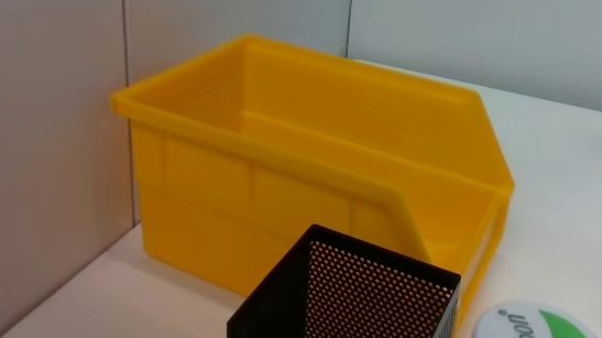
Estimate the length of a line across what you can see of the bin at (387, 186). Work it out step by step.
Real span ≈ 24.2 cm
Edges: (131, 135), (502, 229)
Span in the image = √((502 - 131)² + (229 - 135)²) = 383 px
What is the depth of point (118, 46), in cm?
41.5
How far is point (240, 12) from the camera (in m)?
0.546
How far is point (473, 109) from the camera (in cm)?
43.3
